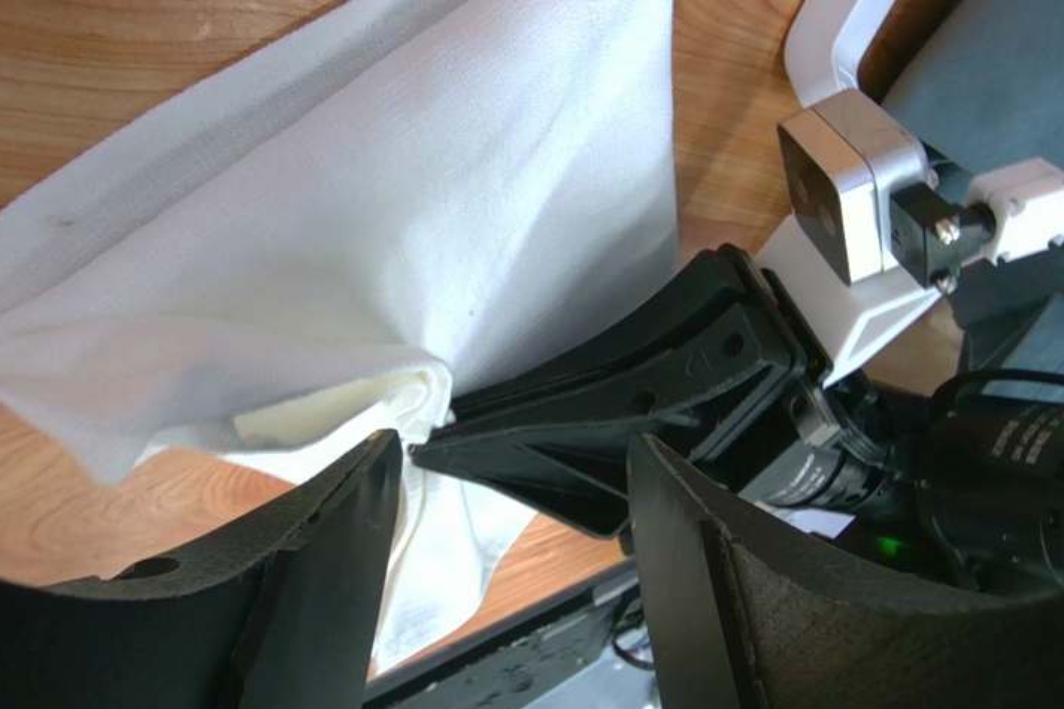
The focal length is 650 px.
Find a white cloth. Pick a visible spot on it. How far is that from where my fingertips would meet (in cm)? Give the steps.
Where the fingertips would meet: at (512, 443), depth ≈ 14.9 cm
White cloth: at (372, 220), depth ≈ 17.3 cm
Forward = object depth − fingertip depth = 17.3 − 14.9 = 2.4 cm
Right of the fingertips ≈ -3.8 cm
Down from the fingertips ≈ -5.7 cm
Total distance = √(forward² + right² + down²) = √(2.4² + (-3.8)² + (-5.7)²) = 7.3 cm
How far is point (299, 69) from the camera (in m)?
0.140
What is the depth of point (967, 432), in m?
0.215
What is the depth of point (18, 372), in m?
0.136
